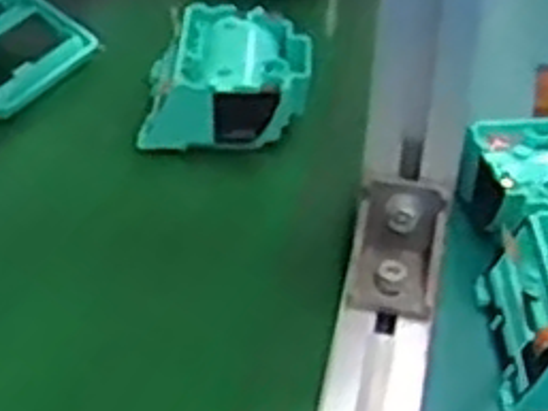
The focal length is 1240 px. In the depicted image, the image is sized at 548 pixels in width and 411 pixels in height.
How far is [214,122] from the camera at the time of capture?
0.580 m

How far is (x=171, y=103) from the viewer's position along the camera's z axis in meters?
0.586

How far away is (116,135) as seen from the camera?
0.608m

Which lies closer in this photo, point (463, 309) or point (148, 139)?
point (463, 309)

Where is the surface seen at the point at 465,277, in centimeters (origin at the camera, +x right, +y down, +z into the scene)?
(8.1, 3.0, 51.8)

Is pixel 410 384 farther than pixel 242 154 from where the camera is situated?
No

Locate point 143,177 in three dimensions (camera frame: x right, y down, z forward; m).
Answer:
(-0.061, -0.013, 0.584)

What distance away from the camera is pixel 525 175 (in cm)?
51.6

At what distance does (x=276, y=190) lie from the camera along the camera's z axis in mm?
578

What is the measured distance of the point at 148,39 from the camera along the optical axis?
657 millimetres

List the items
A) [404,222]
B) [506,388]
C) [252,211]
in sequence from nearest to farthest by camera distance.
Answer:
[506,388] < [404,222] < [252,211]

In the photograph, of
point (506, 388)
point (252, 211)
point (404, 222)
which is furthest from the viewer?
point (252, 211)

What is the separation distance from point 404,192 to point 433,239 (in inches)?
0.92

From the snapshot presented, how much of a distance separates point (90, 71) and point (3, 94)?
5.8 centimetres

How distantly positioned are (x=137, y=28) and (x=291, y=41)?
0.336 ft

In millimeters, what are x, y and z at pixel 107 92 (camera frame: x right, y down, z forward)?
(-86, -58, 639)

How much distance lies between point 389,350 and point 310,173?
0.127 m

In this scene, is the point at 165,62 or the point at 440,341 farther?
the point at 165,62

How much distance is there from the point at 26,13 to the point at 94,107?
7.3 cm

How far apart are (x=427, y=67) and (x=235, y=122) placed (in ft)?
0.355

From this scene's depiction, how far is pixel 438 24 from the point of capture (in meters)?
0.504

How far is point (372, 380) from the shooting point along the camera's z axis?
48.1 cm

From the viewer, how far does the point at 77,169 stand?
587 millimetres
